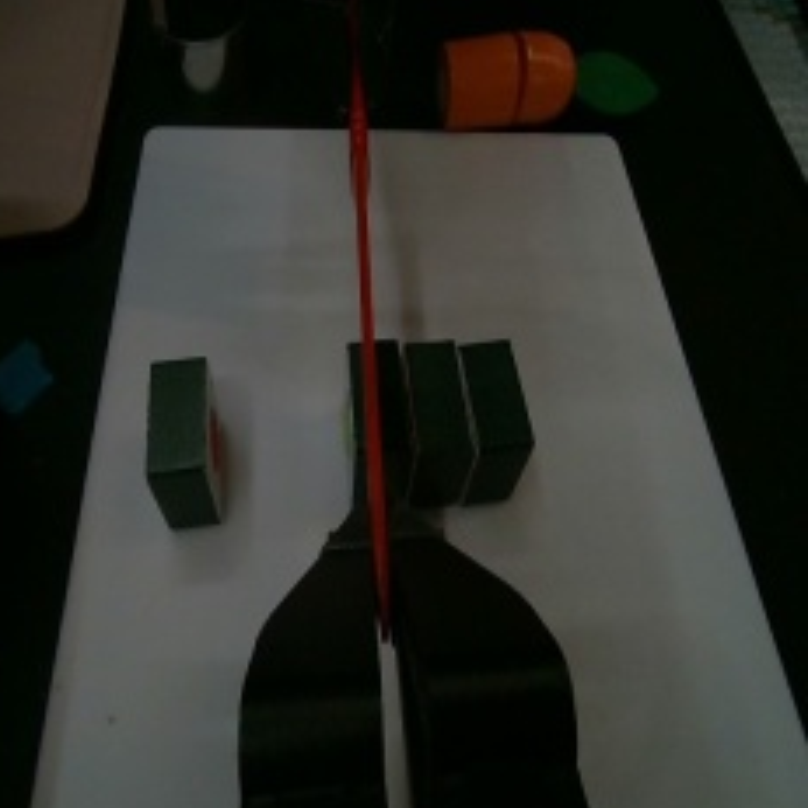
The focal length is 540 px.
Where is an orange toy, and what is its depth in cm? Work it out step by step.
Position in the image: (505, 71)
Edges: (442, 82), (575, 82)
Size in the image = 575 - 442 = 133 px
True size ≈ 7.8 cm
Distance from the camera = focal length · true size / size in the image = 540 · 7.8 / 133 = 31.7 cm
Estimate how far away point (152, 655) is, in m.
0.197
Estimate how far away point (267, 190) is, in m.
0.285
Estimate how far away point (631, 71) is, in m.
0.340
